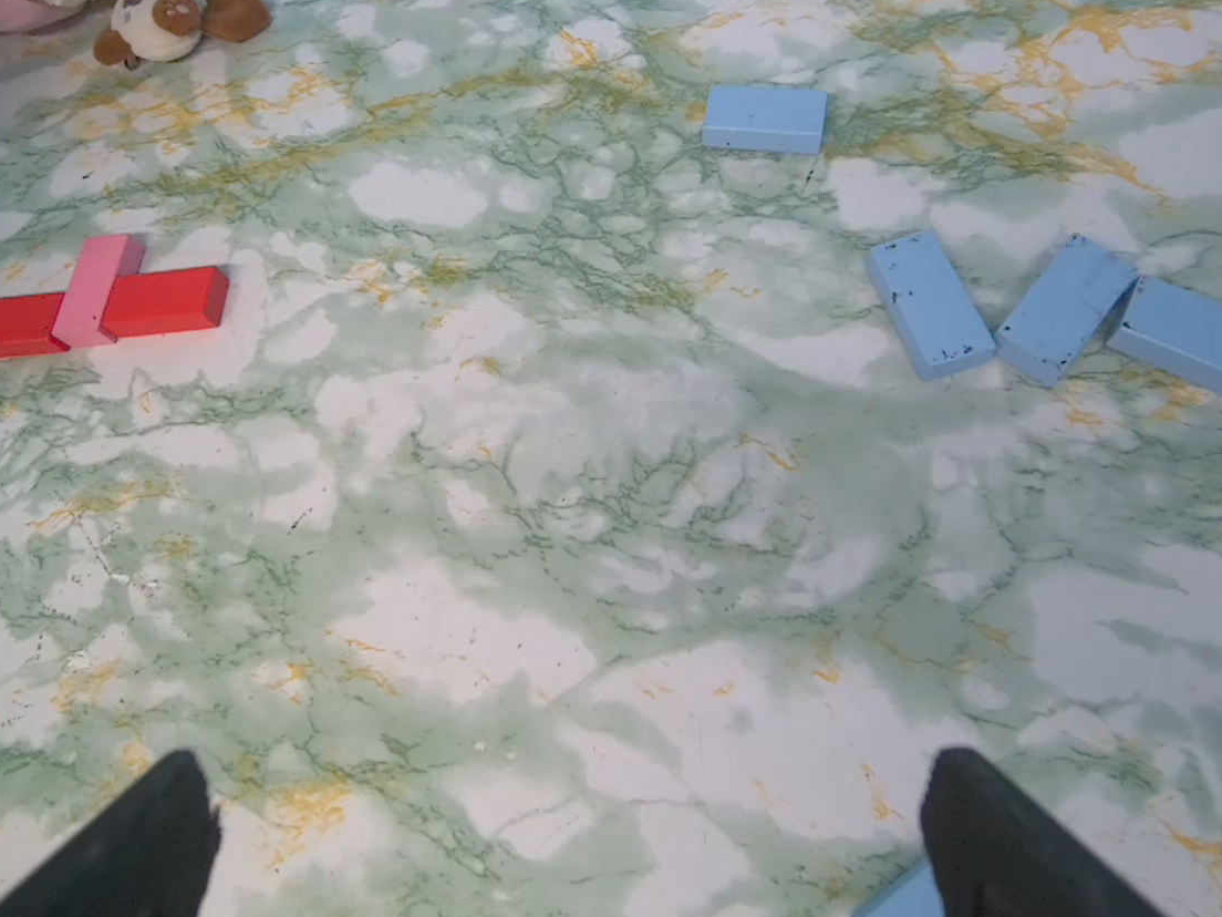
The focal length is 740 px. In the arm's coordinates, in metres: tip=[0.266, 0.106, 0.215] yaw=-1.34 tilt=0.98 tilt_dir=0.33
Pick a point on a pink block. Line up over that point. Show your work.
Pink block: pixel (92, 286)
Going straight down, the gripper lands at: (632, 808)
Offset right in the picture ≈ -0.285 m
Offset up in the picture ≈ 0.232 m
Picture right, in the arm's axes = (cos(yaw), sin(yaw)) = (cos(-1.34), sin(-1.34)) = (0.229, -0.973)
Picture up, in the arm's axes = (-sin(yaw), cos(yaw)) = (0.973, 0.229)
Move = offset right × picture right + offset up × picture up = -0.285 × (0.229, -0.973) + 0.232 × (0.973, 0.229) = (0.160, 0.330) m
Target = tip + move = (0.266, 0.106) + (0.160, 0.330) = (0.426, 0.436) m
Length of the move = √(0.160² + 0.330²) = 0.367 m
Lined up to begin with (within 0.02 m)? 0.367 ≥ 0.02, so no
